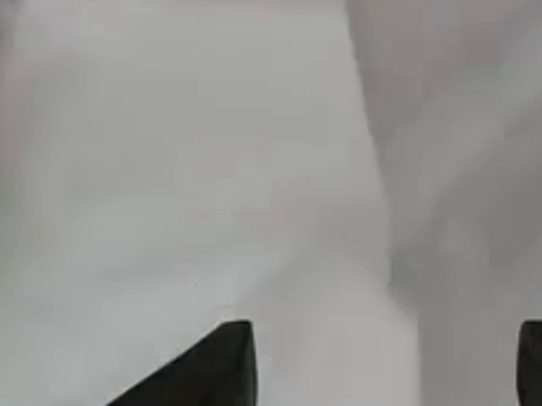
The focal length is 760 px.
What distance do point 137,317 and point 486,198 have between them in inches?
6.16

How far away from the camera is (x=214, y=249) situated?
280 mm

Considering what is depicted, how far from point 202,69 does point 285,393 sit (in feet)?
0.47

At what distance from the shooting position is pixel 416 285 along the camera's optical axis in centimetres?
29.0

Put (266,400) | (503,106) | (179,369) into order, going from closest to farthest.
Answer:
(179,369) → (266,400) → (503,106)

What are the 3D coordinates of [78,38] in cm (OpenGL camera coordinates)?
(-7.9, 6.8, -32.2)

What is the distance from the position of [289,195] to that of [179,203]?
4.4 centimetres

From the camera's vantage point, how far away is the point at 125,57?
1.055 feet

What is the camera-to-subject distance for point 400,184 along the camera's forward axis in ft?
1.03

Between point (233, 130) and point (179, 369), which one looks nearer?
point (179, 369)

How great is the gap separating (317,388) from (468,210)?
0.11 meters

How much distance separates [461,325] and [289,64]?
13.7 cm

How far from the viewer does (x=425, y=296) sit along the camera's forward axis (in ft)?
0.95

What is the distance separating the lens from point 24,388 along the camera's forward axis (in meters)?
0.24

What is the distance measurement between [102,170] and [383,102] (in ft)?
0.42

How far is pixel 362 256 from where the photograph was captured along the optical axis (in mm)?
292

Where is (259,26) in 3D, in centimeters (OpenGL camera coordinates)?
(-0.5, 7.9, -34.8)

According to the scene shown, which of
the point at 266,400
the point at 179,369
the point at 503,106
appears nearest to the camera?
the point at 179,369

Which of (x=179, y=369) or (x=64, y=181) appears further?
(x=64, y=181)

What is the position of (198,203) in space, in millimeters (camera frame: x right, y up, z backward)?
(-27, 0, -290)

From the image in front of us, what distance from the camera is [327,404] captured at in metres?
0.26

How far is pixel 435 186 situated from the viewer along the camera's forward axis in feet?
1.04

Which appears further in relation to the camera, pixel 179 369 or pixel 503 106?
pixel 503 106
